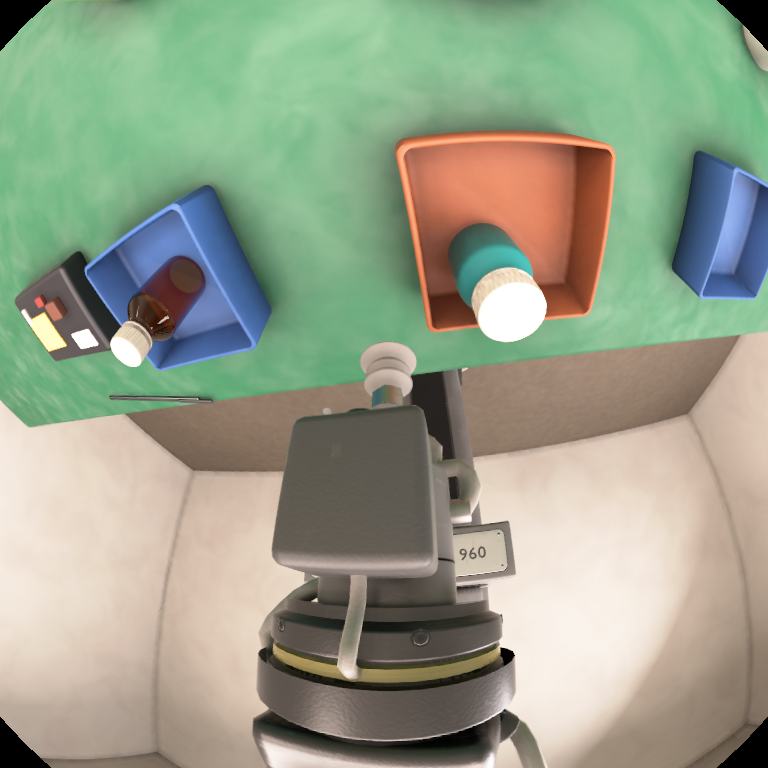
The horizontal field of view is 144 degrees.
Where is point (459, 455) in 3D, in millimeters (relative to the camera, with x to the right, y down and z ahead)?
(192, 182, 750)

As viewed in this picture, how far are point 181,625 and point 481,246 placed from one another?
111.50 inches

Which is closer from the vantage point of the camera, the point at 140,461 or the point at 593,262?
the point at 593,262

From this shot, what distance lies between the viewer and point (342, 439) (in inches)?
2.53

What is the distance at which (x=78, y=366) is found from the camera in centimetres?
23.9

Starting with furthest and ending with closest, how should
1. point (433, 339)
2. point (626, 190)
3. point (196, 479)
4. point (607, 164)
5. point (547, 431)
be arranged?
point (196, 479)
point (547, 431)
point (433, 339)
point (626, 190)
point (607, 164)

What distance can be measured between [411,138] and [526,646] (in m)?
2.047

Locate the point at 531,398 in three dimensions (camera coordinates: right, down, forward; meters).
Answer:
(0.797, 0.078, 1.523)

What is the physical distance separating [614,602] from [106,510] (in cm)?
337.7

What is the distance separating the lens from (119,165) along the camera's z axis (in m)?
0.103

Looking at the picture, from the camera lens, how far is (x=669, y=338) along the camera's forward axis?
200mm

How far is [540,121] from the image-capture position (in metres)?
0.100

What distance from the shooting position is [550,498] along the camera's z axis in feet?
5.555

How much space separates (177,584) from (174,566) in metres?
0.166

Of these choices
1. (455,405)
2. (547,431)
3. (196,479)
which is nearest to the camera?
(455,405)

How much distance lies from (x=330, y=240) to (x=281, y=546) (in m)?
0.159

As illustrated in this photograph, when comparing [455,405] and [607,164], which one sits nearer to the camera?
[607,164]

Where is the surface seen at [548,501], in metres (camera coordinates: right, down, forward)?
(1.064, 0.760, 1.685)

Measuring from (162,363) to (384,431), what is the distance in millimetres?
214

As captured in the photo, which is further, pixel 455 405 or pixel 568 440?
pixel 568 440

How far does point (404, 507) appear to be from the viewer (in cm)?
5.2

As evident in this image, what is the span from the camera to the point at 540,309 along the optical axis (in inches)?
4.60

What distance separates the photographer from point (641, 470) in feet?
5.212
